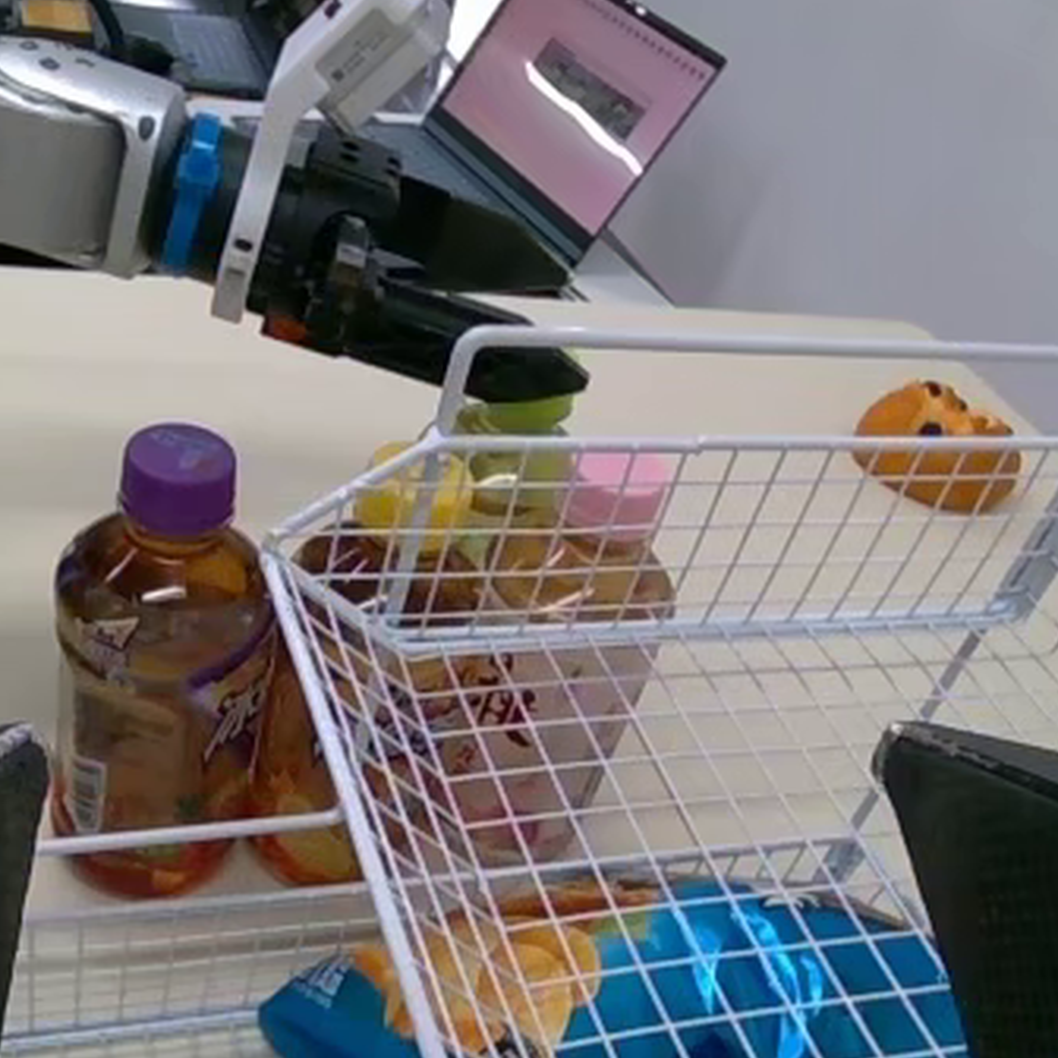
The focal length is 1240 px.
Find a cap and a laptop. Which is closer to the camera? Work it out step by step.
Cap: pixel (174, 492), depth ~ 30.0 cm
Laptop: pixel (574, 89), depth ~ 107.7 cm
Depths: 30.0 < 107.7
Closer to the camera: cap
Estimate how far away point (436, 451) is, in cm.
24.4
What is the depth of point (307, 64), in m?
0.33
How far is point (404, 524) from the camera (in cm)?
26.3
